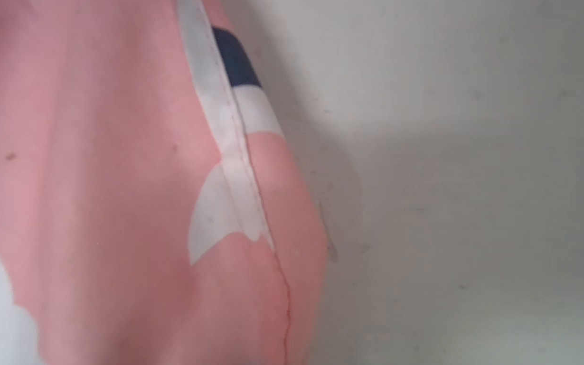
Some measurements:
The camera's distance to point (525, 326) comes out to 103 mm.
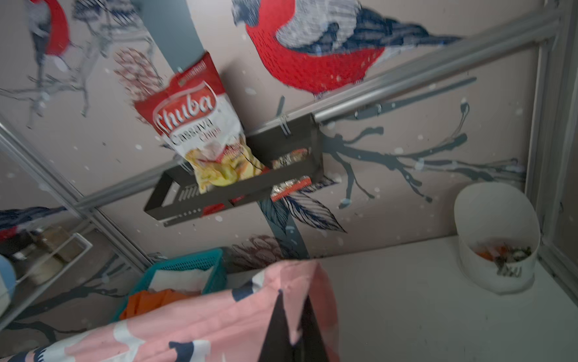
The camera's distance to point (325, 90) comes out to 441 mm.
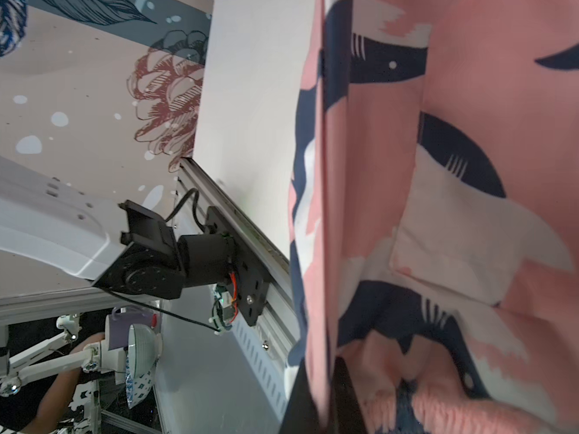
The camera's distance to point (78, 234) comes out to 272 mm.
